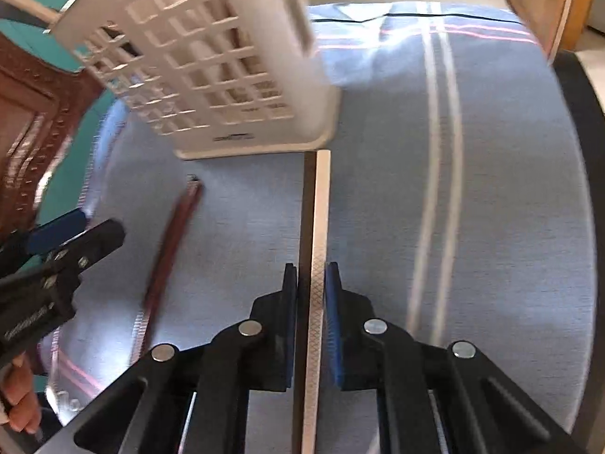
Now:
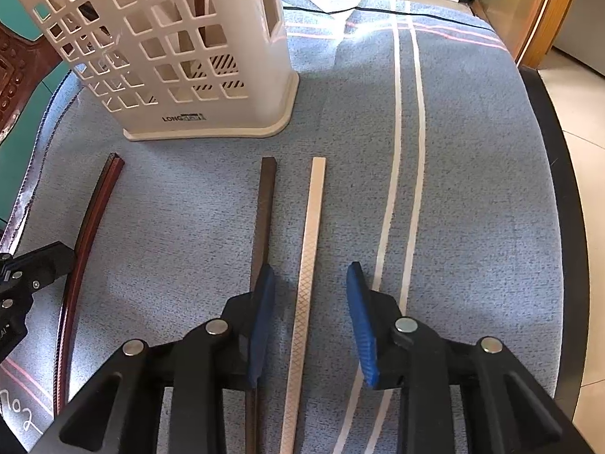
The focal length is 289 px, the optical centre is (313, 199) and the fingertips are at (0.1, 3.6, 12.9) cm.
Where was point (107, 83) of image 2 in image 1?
[157, 111]
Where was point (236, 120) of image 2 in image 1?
[283, 137]
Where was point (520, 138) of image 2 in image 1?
[554, 137]
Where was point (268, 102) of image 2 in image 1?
[312, 119]
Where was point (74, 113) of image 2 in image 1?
[125, 138]
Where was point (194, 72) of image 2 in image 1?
[239, 98]
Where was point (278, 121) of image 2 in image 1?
[323, 135]
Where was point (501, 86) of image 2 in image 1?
[534, 84]
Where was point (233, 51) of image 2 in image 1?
[273, 77]
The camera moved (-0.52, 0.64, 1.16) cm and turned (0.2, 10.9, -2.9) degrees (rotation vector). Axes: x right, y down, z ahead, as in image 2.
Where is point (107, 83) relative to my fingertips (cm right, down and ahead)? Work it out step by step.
Match in image 1: (157, 111)
Lens distortion: too large to triangulate
Estimated depth ≈ 13.4 cm
Right of the camera ≈ -12.9 cm
Down from the camera ≈ -7.2 cm
Offset = (right, down, depth) - fingertips = (-12.9, -7.2, 13.4) - (0.1, 3.6, 12.9) = (-13.0, -10.8, 0.5) cm
Is that point where the fingertips would close? no
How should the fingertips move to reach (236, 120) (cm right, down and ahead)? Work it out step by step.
Match in image 1: (283, 137)
Lens distortion: too large to triangulate
Estimated depth ≈ 16.2 cm
Right of the camera ≈ -4.6 cm
Down from the camera ≈ -4.7 cm
Offset = (right, down, depth) - fingertips = (-4.6, -4.7, 16.2) - (0.1, 3.6, 12.9) = (-4.7, -8.3, 3.3) cm
Is that point where the fingertips would close? no
